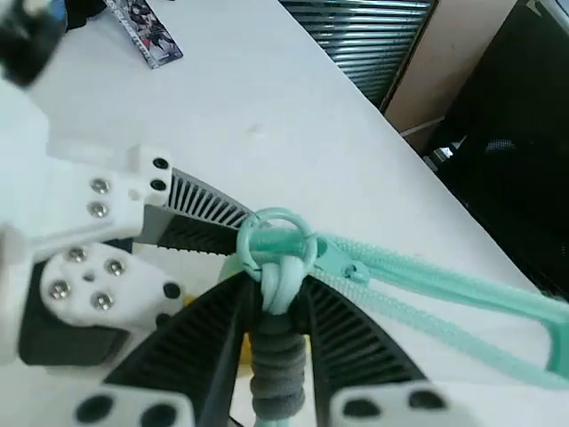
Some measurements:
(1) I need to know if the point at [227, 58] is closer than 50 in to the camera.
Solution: Yes.
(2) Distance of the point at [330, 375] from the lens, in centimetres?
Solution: Approx. 8.6 cm.
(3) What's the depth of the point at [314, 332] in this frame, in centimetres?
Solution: Approx. 10.2 cm.
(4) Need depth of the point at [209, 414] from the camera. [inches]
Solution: Approx. 3.2 in.
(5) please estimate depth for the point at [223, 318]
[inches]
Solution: Approx. 4.2 in.
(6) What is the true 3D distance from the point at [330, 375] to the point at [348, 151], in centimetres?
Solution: Approx. 42.6 cm.
